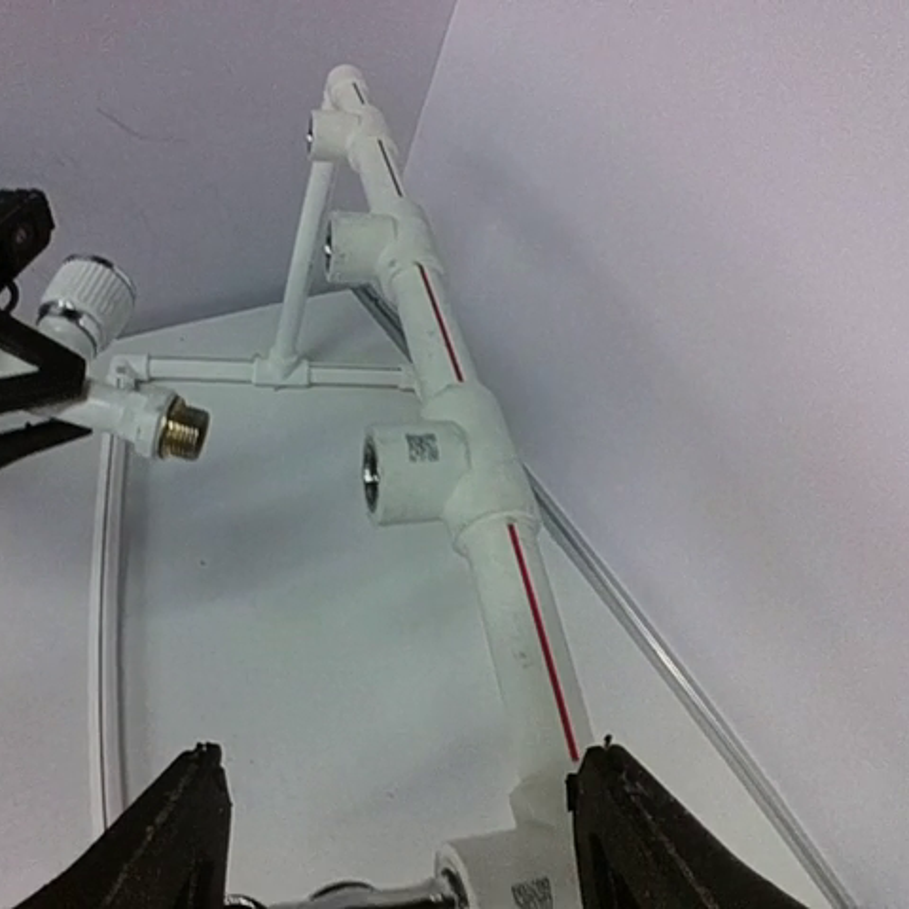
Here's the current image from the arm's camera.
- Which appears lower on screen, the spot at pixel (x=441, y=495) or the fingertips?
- The fingertips are lower in the picture.
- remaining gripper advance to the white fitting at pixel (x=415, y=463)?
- Estimated 14.6 centimeters.
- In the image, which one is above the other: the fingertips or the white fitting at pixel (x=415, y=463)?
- The white fitting at pixel (x=415, y=463) appears above the fingertips in the image.
